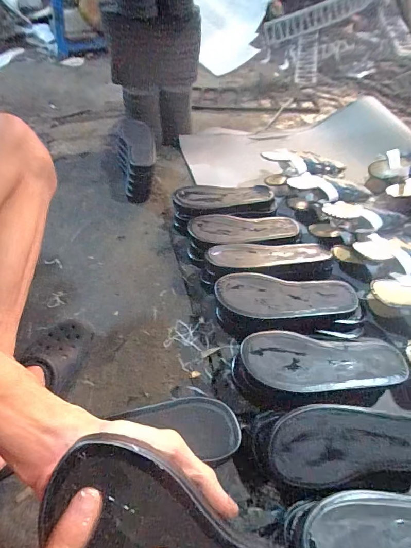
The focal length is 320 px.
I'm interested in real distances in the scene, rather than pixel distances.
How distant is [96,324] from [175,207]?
13.22 inches

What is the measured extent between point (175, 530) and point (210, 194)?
66.9cm

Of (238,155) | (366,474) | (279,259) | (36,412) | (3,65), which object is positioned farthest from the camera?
(3,65)

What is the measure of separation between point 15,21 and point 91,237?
5.864ft

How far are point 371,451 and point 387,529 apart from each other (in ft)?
0.266

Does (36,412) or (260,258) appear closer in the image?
(36,412)

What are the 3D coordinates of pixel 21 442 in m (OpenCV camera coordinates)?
(-0.142, 0.130, 0.248)

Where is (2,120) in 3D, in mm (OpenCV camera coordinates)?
(-288, -218, 456)

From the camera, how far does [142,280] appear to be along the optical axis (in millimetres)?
688

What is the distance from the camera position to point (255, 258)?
2.039 ft

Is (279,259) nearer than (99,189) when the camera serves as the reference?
Yes

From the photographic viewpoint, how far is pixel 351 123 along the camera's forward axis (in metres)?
1.036

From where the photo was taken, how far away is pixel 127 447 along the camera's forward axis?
22.4 cm

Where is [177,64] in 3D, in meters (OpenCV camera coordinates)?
(-0.091, -0.694, 1.061)

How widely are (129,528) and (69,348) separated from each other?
0.384 meters

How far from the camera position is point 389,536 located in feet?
1.229

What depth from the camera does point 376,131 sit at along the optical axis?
1.043m

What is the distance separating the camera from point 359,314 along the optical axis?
0.558 meters

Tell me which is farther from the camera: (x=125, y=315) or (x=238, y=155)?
(x=238, y=155)

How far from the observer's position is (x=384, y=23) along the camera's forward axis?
1.392 m

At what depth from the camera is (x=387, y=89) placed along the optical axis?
1.280m

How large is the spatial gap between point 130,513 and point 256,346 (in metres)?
0.314

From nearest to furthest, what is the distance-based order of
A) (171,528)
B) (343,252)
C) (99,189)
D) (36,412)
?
1. (171,528)
2. (36,412)
3. (343,252)
4. (99,189)
